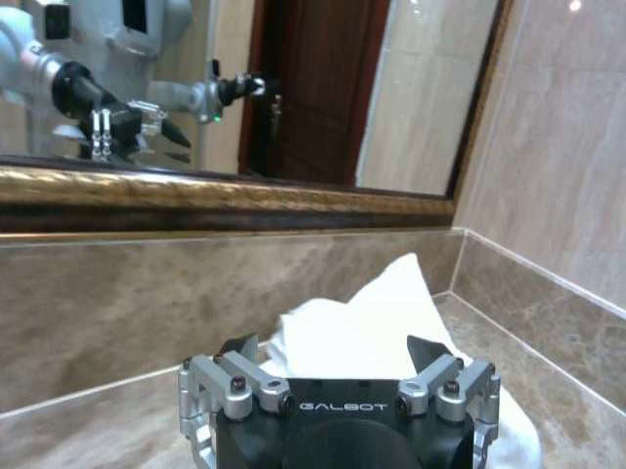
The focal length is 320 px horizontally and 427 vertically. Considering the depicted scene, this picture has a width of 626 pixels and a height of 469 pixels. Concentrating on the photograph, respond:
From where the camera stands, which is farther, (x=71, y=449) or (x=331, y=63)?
(x=331, y=63)

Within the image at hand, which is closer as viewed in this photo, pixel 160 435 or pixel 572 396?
pixel 160 435

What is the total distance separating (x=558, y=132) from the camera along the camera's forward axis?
0.604m

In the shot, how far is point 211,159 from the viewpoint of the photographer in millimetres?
1582

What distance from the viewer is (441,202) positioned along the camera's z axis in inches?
23.07

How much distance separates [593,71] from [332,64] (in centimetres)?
72.7

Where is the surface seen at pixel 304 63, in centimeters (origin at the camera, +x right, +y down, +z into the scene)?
(-5.2, -48.9, 120.3)

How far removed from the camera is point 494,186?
680 millimetres

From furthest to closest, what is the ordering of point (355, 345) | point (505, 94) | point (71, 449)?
1. point (505, 94)
2. point (355, 345)
3. point (71, 449)

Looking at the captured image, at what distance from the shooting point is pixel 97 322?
0.932 ft

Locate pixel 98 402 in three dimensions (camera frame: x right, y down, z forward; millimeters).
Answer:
(-203, 116, 290)

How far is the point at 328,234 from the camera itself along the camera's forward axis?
43.3 centimetres

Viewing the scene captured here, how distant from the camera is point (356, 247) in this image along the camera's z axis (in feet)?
1.546

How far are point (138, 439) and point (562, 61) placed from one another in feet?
2.610

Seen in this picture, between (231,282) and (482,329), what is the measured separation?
512 mm

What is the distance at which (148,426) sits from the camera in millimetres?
283

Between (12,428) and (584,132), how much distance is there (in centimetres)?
83.5
